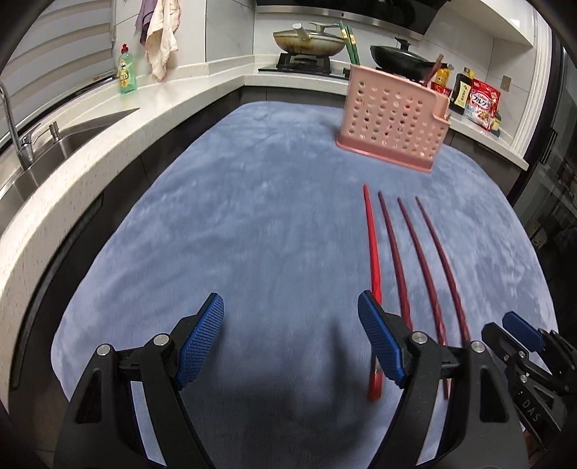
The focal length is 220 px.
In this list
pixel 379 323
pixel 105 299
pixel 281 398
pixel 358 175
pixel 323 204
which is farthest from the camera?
pixel 358 175

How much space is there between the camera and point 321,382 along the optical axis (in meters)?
0.124

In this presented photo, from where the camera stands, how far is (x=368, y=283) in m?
0.179

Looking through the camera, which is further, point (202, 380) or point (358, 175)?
point (358, 175)

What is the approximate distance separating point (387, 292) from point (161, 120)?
405 mm

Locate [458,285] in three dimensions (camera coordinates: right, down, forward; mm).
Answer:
(181, 54, 181)

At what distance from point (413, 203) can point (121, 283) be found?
34.5 centimetres

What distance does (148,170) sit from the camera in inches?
12.47

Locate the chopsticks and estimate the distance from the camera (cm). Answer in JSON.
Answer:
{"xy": [396, 259], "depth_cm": 19.5}

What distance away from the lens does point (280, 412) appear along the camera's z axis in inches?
4.28

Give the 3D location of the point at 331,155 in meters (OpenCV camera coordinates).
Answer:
(0.066, -0.121, 0.322)

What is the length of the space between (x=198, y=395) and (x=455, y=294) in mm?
242

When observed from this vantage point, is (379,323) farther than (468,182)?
No

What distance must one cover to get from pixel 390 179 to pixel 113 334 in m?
0.374

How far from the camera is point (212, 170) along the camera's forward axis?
27.1 cm

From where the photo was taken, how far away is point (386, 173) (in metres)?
0.305

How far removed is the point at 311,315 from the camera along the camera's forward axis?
0.157 metres

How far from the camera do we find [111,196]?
232mm
